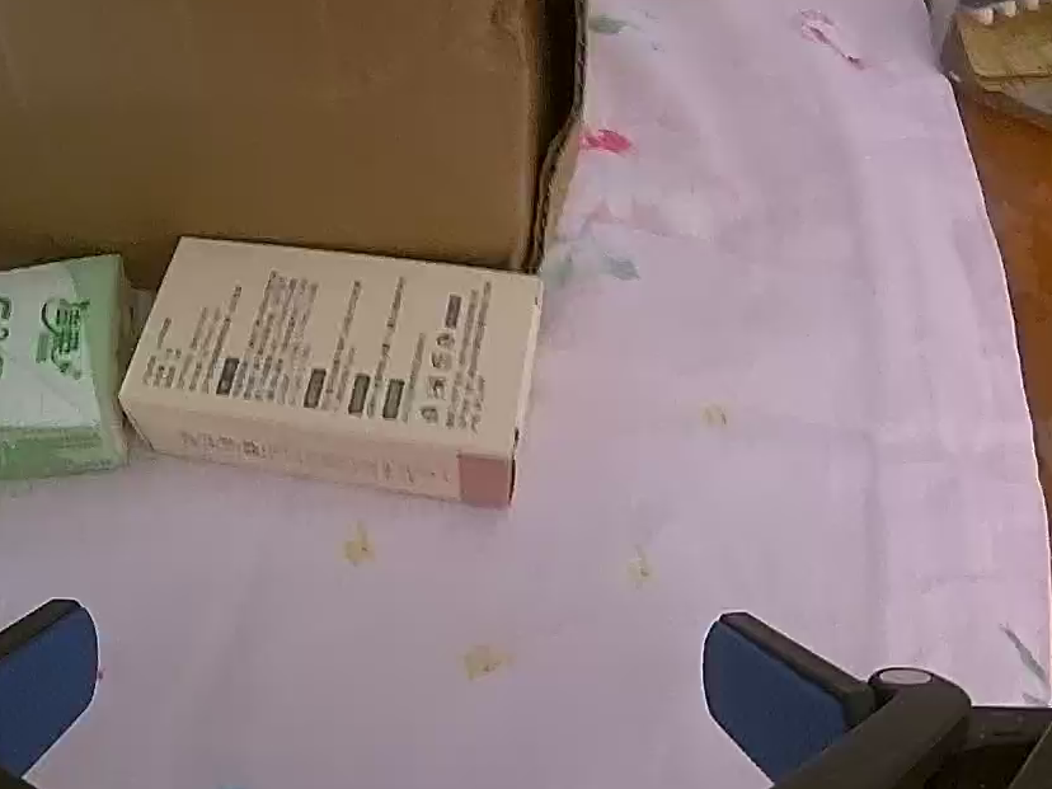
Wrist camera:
<question>To push the cardboard box at (277, 358) off the nearer of the photo's left and right edges, which side of it do I poke, right or left?
A. left
B. right</question>
<answer>B</answer>
<question>Suppose you trimmed away the right half of the picture. Would most of the cardboard box at (277, 358) remain?
A. yes
B. no</question>
<answer>A</answer>
